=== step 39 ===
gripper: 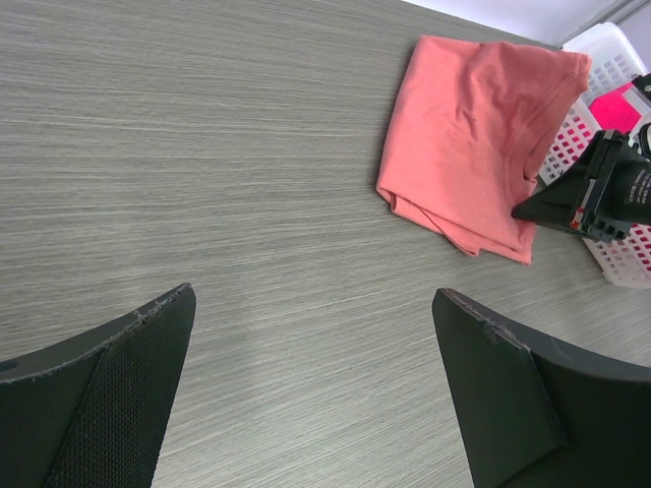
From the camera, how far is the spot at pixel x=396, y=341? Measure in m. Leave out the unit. 0.349
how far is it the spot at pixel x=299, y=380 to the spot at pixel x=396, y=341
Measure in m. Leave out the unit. 0.099
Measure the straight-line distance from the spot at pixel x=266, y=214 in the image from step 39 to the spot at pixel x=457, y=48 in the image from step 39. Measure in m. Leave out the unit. 0.343
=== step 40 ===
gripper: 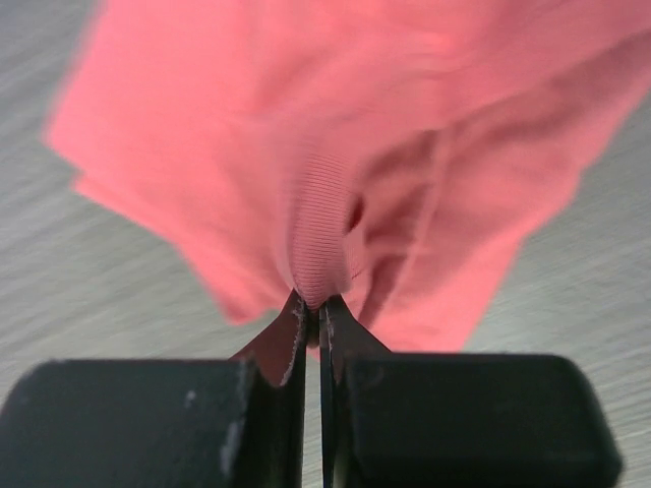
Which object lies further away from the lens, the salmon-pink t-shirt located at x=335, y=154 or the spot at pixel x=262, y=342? salmon-pink t-shirt located at x=335, y=154
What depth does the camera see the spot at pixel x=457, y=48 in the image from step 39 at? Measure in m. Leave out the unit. 0.488
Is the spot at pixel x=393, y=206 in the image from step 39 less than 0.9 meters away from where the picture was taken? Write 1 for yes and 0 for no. 1
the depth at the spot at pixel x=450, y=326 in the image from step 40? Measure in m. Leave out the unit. 0.181
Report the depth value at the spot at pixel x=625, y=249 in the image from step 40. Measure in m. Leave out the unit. 0.177
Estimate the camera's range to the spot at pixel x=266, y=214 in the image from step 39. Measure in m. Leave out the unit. 0.327
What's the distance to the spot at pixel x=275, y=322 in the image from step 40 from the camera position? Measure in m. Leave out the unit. 0.106
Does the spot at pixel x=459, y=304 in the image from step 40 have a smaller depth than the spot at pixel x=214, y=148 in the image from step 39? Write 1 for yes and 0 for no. 1
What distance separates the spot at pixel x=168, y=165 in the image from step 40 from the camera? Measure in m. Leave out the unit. 0.182
